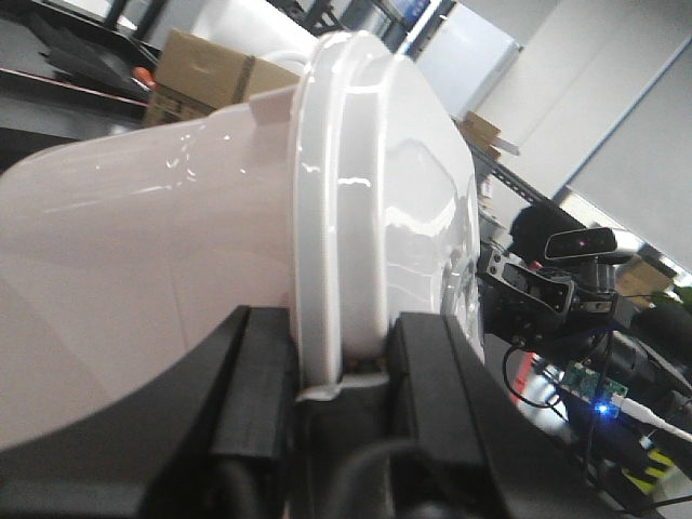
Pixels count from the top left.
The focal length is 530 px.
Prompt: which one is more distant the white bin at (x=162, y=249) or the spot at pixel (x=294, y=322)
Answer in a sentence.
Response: Of the white bin at (x=162, y=249) and the spot at pixel (x=294, y=322), the more remote from the camera is the white bin at (x=162, y=249).

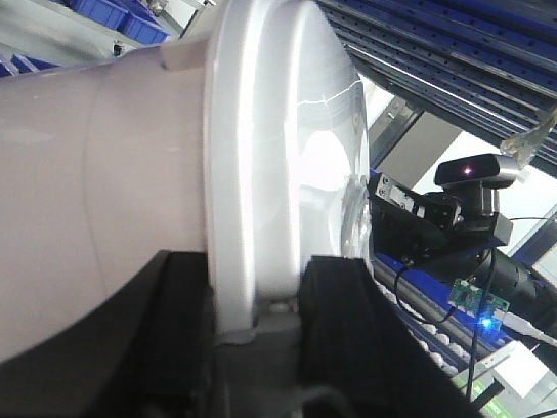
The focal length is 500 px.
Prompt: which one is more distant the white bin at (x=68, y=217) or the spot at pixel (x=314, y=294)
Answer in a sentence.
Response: Of the white bin at (x=68, y=217) and the spot at pixel (x=314, y=294), the more remote from the camera is the white bin at (x=68, y=217).

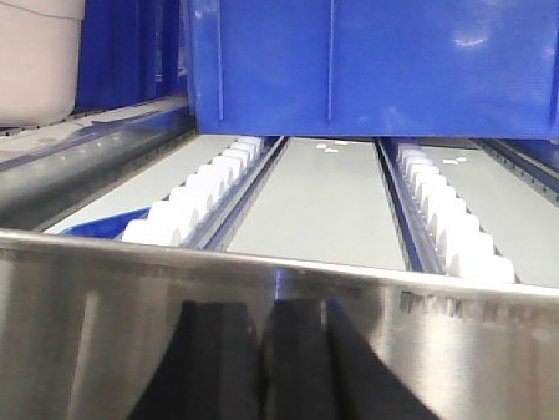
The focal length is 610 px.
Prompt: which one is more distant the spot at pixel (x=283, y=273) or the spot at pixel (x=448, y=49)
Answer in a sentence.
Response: Of the spot at pixel (x=283, y=273) and the spot at pixel (x=448, y=49), the more remote from the camera is the spot at pixel (x=448, y=49).

